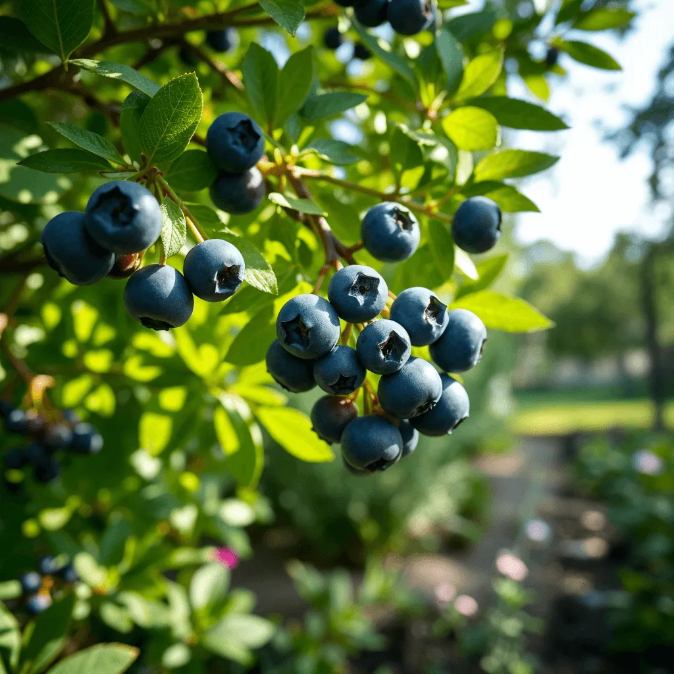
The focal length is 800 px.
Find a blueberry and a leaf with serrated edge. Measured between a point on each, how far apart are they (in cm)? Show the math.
Blueberry: at (123, 217), depth ≈ 15.2 cm
Leaf with serrated edge: at (171, 118), depth ≈ 16.0 cm
Offset in the image plane ≈ 2.2 cm
Depth offset = 16.0 - 15.2 = 0.8 cm
Straight-line distance = sqrt(offset in the image plane^2 + depth offset^2) = sqrt(2.2^2 + 0.8^2) = 2.3 cm
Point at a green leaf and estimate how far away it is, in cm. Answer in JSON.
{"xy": [518, 113], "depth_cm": 22.2}
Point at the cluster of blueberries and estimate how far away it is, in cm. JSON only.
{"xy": [384, 344], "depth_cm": 16.9}
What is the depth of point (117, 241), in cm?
15.2
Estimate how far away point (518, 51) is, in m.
0.290
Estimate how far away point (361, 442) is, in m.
0.177
